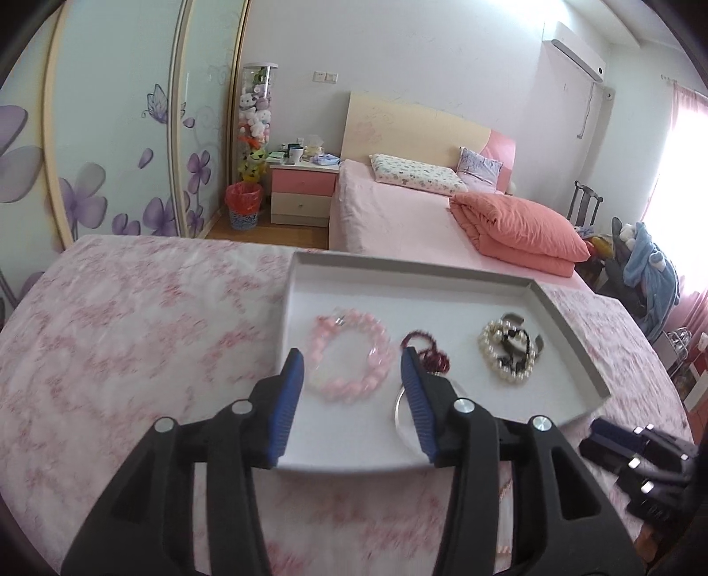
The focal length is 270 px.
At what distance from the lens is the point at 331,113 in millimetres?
1737

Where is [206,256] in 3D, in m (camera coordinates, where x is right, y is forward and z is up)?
(-0.180, 0.299, 0.040)

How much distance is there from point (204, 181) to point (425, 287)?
174.3cm

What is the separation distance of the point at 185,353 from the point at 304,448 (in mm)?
126

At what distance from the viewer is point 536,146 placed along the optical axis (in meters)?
1.890

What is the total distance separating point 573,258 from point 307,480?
1.529 m

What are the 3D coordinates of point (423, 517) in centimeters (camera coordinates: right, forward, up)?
(4.6, 12.6, -14.8)

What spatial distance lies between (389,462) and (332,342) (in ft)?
0.359

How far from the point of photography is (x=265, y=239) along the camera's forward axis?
1.742 m

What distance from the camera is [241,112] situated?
1.496 meters

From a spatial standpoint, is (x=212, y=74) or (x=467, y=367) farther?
(x=212, y=74)

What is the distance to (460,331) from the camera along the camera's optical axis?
270mm

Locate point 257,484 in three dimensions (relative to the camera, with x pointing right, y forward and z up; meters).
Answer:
(-0.060, 0.130, -0.122)

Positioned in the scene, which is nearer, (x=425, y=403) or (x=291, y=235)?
(x=425, y=403)

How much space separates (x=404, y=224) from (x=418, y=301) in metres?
0.979

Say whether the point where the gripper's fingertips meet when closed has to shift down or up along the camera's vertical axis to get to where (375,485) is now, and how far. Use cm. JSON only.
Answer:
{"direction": "down", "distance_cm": 9.3}

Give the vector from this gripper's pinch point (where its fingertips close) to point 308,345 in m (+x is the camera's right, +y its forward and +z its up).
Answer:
(-0.037, 0.092, -0.013)

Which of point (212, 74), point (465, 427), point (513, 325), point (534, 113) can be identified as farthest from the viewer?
point (534, 113)

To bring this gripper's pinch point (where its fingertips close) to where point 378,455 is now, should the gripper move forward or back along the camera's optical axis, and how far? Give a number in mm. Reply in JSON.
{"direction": "forward", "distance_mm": 29}

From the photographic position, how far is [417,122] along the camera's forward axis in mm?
1757

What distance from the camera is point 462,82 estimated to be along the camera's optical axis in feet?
5.159

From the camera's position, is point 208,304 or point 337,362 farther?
point 208,304

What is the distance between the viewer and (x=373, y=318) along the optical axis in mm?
249

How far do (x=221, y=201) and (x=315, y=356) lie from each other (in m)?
2.094

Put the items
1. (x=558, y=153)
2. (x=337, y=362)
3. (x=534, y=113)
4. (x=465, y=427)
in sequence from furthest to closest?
(x=558, y=153), (x=534, y=113), (x=337, y=362), (x=465, y=427)

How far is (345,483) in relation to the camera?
142 mm

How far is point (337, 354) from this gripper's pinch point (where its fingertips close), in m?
0.091
